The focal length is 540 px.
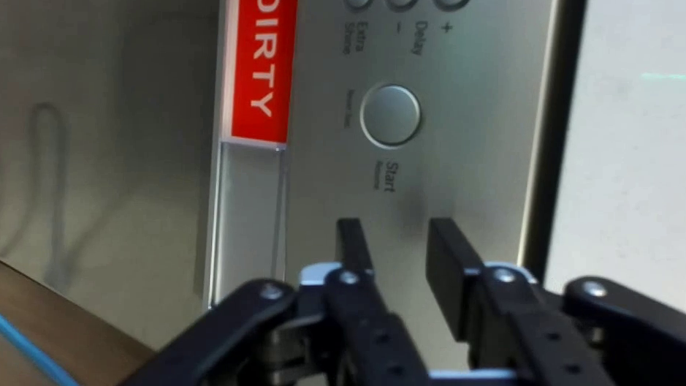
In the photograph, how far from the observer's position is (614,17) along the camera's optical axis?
0.524 ft

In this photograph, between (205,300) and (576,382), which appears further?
(205,300)

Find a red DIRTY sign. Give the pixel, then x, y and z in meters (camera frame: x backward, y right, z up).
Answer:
[264,50], at (-0.228, -0.034, 0.062)

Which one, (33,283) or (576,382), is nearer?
(576,382)

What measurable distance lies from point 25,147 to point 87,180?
9.3 centimetres

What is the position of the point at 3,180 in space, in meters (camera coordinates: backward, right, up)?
(-0.422, -0.280, 0.010)

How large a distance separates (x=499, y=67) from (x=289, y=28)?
0.089 metres

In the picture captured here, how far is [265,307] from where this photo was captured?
0.112m

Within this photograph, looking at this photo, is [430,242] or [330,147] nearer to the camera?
[430,242]

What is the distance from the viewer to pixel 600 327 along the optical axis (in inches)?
4.72

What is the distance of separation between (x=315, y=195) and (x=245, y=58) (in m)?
0.073

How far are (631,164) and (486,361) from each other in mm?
77

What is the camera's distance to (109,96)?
1.065ft

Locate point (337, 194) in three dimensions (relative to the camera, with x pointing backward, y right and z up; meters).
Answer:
(-0.208, -0.002, -0.001)

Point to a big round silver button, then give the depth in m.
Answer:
[391,115], 0.192 m

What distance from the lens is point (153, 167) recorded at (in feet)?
0.999

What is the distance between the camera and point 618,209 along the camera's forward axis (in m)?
0.164

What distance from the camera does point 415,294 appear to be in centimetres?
19.6

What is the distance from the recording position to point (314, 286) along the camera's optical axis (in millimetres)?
132
